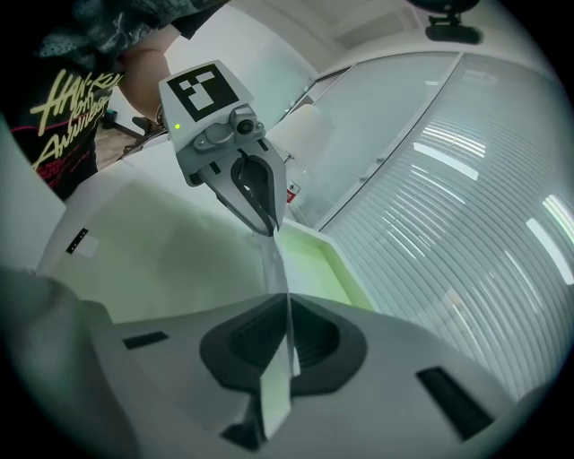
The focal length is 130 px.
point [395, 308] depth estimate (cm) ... 25.3
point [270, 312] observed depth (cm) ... 7.7
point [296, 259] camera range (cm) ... 30.6
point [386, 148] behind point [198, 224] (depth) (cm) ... 15.8
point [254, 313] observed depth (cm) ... 7.0
